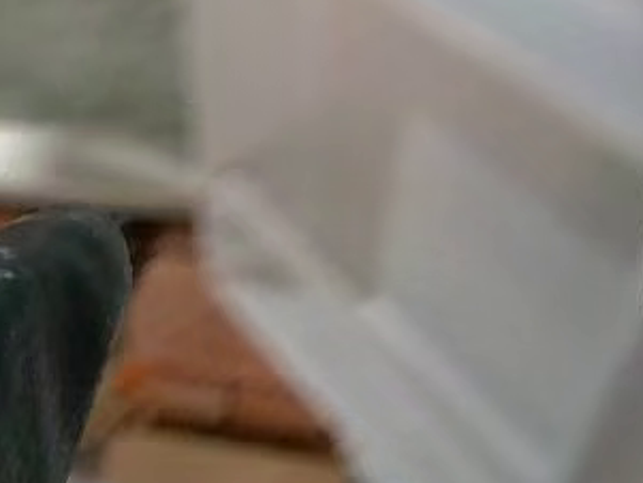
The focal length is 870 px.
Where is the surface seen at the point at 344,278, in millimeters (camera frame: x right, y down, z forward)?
(18, 28, 642)

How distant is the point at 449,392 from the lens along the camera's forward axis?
59.9 cm

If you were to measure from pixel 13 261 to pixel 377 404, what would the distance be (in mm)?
548

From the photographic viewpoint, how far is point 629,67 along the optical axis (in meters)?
0.34

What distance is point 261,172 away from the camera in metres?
0.59

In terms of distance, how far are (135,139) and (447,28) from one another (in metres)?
0.56

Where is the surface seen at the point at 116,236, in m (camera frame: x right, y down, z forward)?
(-0.024, -0.001, 0.103)

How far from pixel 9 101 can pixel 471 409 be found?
57.3 cm

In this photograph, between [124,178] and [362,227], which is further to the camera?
[124,178]

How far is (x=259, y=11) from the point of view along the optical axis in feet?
1.69

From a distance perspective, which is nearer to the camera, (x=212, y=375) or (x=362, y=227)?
(x=362, y=227)

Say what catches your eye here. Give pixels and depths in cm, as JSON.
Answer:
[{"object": "door shelves", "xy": [500, 11], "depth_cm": 37.1}]

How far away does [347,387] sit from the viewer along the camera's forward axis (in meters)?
0.62

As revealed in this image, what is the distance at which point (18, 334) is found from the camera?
7.1cm

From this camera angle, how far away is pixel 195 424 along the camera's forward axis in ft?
2.87

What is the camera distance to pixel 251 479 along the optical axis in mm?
839

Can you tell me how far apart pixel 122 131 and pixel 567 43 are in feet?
2.03
